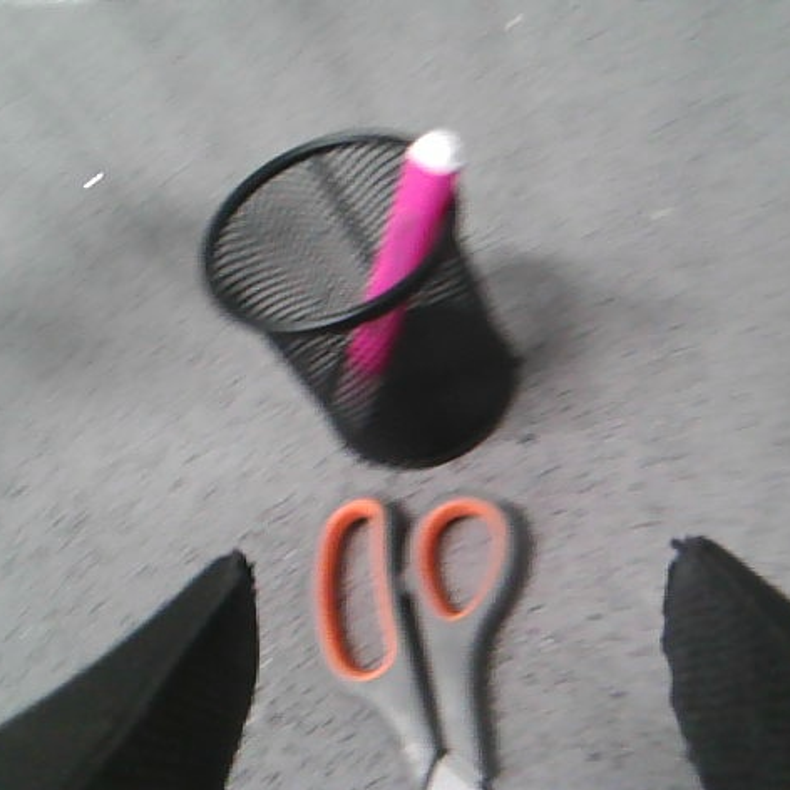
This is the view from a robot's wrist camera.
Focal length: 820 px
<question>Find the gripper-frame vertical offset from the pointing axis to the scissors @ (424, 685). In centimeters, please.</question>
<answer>Down 11.1 centimeters</answer>
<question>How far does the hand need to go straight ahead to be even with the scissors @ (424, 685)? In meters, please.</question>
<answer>Approx. 0.113 meters</answer>
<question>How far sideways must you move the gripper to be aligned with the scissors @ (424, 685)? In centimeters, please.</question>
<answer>Left 1.3 centimeters</answer>
